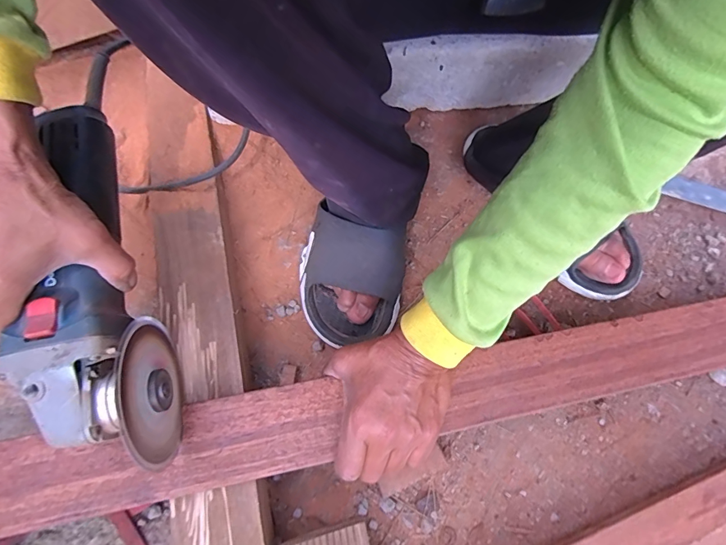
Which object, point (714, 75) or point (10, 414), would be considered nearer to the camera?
point (714, 75)

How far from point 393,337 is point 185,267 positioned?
0.21 m

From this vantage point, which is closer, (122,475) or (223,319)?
(122,475)

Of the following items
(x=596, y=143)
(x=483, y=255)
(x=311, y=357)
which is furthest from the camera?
(x=311, y=357)

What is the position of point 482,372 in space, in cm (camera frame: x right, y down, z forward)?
(10.7, 8.9, 36.6)

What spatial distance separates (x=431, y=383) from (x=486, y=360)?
70mm

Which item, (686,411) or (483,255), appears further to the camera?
(686,411)

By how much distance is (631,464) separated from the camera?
15.02 inches

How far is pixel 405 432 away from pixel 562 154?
222mm

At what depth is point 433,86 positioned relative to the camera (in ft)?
1.63

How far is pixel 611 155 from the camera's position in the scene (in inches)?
8.42

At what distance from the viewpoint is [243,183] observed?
48.8 cm

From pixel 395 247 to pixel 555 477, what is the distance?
0.851 ft

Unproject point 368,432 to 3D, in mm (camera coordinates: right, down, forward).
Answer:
(4, 118, 307)

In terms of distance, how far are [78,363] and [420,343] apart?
23.3 centimetres

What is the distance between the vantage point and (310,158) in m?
0.26

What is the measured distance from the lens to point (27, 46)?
259 mm

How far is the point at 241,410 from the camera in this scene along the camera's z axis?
33.8 cm

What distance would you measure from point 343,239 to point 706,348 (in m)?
0.37

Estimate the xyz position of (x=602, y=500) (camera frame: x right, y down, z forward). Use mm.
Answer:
(215, 204, 367)

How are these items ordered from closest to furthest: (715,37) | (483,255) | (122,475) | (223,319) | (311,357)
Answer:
(715,37) → (483,255) → (122,475) → (223,319) → (311,357)

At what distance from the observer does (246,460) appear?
0.32 m

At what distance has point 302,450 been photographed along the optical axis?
329 millimetres
